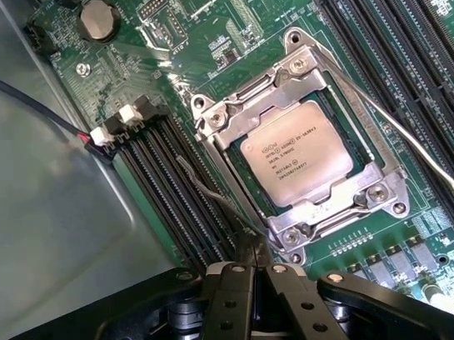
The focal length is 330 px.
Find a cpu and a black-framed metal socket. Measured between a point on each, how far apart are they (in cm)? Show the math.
Cpu: pixel (295, 152), depth ≈ 15.4 cm
Black-framed metal socket: pixel (314, 66), depth ≈ 14.7 cm
Gap across the image ≈ 3.9 cm
Depth gap = 15.4 − 14.7 = 0.7 cm
Total distance = √(gap across the image² + depth gap²) = √(3.9² + 0.7²) = 4.0 cm
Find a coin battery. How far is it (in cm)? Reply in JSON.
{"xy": [97, 17], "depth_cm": 17.0}
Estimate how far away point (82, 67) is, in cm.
18.1
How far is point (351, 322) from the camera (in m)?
0.093
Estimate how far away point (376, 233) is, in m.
0.158
